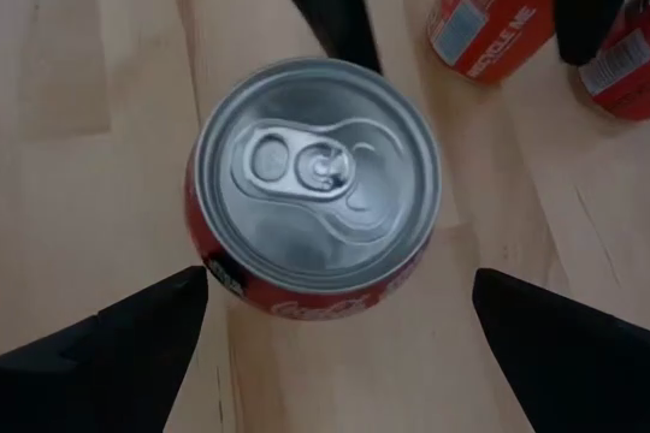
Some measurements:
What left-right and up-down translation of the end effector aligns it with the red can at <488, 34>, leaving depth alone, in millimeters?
right 80, up 77

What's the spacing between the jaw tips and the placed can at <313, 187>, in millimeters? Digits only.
39

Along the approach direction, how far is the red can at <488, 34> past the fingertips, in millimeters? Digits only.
121

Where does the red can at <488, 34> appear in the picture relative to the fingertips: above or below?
above

